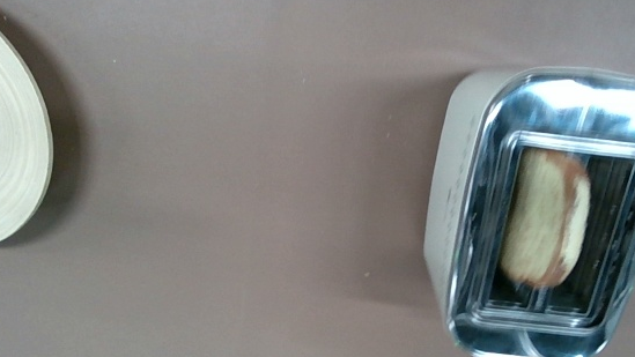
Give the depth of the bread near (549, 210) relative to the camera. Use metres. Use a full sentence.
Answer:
In this image, the depth of the bread near (549, 210) is roughly 0.330 metres.
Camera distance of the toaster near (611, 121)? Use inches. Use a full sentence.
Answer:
Relative to the camera, the toaster near (611, 121) sits at a depth of 12.9 inches.
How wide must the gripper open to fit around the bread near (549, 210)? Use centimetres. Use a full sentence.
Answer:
The real-world width of the bread near (549, 210) is close to 5.7 centimetres.
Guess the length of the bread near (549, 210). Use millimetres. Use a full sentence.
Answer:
From one end to the other, the bread near (549, 210) is roughly 105 millimetres.
